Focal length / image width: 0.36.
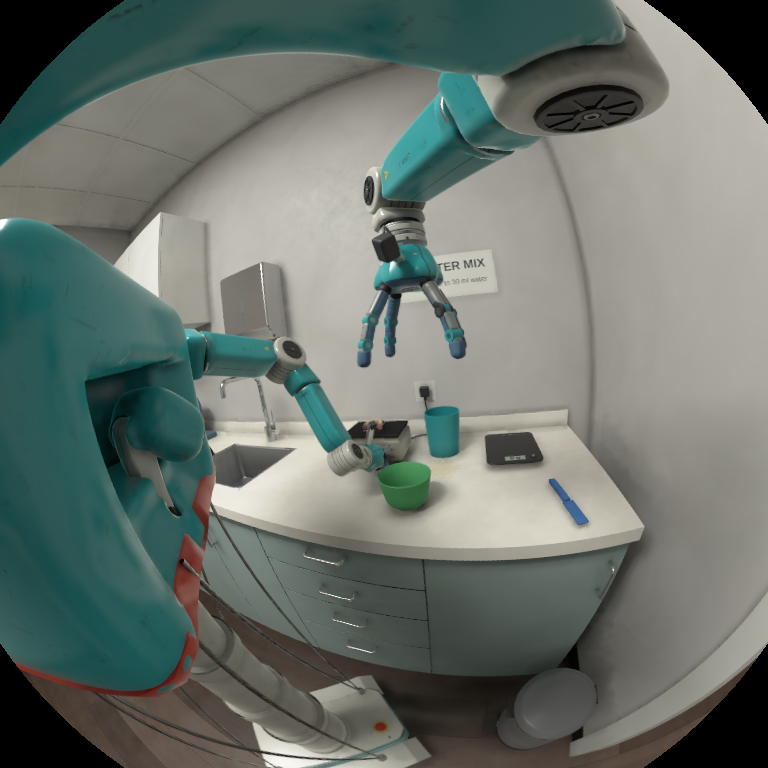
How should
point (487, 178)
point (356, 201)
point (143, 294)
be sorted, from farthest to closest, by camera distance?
point (356, 201) → point (487, 178) → point (143, 294)

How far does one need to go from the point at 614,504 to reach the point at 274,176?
178.0 centimetres

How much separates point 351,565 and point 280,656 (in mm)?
947

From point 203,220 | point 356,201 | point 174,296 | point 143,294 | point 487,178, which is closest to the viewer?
point 143,294

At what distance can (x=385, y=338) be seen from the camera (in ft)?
1.303

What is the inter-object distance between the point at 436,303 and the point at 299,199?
3.788 ft

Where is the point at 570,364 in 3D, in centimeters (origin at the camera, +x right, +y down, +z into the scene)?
(68.1, -7.1, 86.2)

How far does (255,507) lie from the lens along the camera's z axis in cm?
65.7

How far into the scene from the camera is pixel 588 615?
0.413 m

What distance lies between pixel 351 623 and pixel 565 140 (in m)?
1.692

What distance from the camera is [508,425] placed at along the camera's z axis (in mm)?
966

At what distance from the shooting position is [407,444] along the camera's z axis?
908mm

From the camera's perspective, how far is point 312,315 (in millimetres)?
1131

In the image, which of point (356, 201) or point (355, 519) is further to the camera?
point (356, 201)

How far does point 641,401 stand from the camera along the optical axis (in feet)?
1.667

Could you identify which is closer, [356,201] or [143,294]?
[143,294]

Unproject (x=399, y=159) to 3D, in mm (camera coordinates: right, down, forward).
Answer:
(15, -220, 212)

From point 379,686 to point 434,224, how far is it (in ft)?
6.072

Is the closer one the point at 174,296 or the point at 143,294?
the point at 143,294

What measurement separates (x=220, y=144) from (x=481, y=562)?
7.691 ft

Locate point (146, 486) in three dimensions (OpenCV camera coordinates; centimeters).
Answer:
(-22.7, 9.8, 18.6)

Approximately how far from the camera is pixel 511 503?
54.7 cm

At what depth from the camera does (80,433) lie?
0.245ft
